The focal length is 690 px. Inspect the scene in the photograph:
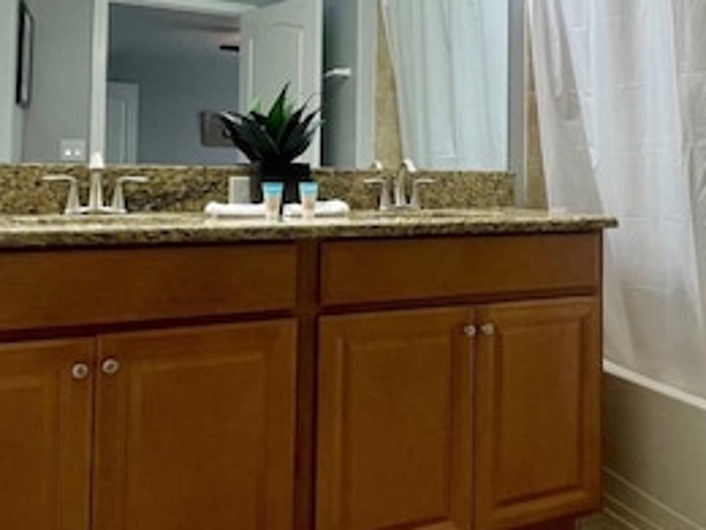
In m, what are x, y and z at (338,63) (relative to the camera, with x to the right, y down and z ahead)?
(-0.03, -0.62, 2.06)

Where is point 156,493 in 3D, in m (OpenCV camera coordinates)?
(-0.33, 0.38, 1.38)

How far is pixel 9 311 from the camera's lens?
1266 millimetres

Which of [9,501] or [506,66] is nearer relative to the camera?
[9,501]

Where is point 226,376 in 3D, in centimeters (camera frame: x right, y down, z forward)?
(-22, 19, 139)

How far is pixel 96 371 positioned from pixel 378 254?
0.55 metres

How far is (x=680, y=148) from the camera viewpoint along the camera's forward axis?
1.67 metres

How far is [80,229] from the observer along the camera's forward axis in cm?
129

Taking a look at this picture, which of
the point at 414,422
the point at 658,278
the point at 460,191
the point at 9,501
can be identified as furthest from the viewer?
the point at 460,191

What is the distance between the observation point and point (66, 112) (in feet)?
6.11

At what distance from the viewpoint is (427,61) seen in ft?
7.17

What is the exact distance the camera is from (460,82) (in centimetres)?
223

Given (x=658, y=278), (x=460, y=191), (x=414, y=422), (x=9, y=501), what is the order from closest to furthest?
(x=9, y=501)
(x=414, y=422)
(x=658, y=278)
(x=460, y=191)

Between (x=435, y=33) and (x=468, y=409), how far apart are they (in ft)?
4.10

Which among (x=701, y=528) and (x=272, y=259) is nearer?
(x=272, y=259)

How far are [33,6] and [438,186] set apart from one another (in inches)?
47.6

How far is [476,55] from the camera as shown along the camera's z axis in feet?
7.29

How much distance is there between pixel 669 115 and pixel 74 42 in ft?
5.18

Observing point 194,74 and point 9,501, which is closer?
point 9,501

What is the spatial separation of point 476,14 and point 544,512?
152cm

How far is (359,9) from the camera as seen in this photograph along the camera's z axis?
2.08m

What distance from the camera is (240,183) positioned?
1910 millimetres

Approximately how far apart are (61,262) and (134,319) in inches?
6.1
